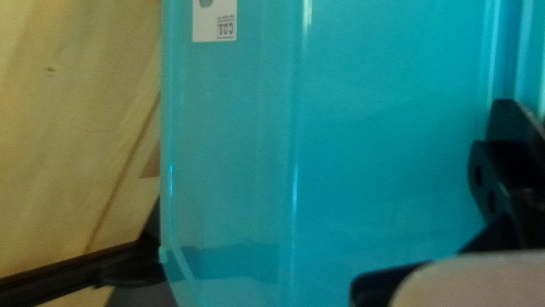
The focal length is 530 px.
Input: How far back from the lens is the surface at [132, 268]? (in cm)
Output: Maybe 50.3cm.
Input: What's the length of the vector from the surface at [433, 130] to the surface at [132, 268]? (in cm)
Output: 41.1cm or so.
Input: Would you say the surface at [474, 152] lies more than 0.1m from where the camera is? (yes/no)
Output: yes
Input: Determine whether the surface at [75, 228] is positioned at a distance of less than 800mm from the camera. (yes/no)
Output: yes
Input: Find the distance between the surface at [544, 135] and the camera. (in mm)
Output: 139mm, roughly.
